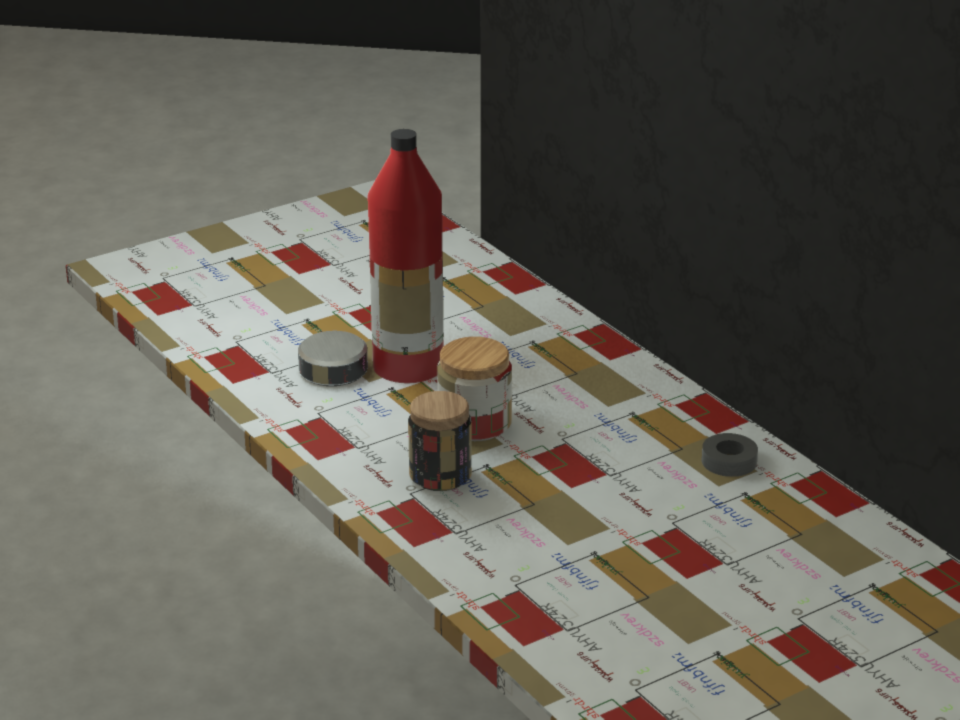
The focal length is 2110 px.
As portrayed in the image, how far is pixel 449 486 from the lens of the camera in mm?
2361

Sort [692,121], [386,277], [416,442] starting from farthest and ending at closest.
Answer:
[692,121]
[386,277]
[416,442]

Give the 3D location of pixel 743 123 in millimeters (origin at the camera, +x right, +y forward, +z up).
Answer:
(328, 2629, 294)

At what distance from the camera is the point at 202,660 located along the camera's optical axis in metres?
3.57

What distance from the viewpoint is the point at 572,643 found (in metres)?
2.13

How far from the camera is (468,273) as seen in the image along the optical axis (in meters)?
2.83

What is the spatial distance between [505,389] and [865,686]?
1.918ft

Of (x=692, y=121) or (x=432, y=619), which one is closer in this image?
(x=432, y=619)

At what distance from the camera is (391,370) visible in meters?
2.57

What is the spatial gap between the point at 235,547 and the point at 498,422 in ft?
4.95

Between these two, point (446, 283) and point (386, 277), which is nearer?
point (386, 277)

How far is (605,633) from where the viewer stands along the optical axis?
7.025ft

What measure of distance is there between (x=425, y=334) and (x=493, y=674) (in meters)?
0.57

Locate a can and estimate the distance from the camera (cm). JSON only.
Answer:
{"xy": [332, 358], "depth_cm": 255.9}

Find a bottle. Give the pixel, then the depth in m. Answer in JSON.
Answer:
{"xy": [406, 265], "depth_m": 2.496}

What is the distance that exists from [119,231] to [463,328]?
2.45m

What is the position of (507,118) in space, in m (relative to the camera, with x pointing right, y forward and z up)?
(0.040, 3.097, 0.354)

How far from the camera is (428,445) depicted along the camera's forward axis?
91.90 inches

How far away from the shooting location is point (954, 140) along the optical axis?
2322mm
